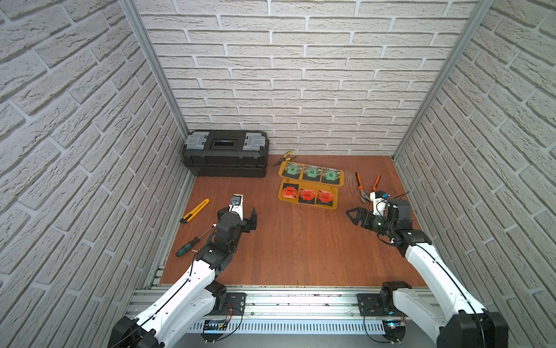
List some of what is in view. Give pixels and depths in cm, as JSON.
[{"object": "green handled screwdriver", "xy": [189, 245], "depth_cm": 86.9}, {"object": "black plastic toolbox", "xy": [232, 153], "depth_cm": 100.9}, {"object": "yellow utility knife", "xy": [200, 207], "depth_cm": 99.7}, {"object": "yellow black small pliers", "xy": [287, 157], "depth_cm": 121.9}]
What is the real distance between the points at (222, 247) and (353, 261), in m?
0.54
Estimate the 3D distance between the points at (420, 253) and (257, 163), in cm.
73.1
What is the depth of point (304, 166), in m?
0.99
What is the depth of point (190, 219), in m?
0.96
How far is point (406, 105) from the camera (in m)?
1.02
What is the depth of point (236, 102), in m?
1.01
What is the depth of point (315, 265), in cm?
85.0
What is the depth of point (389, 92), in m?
0.97
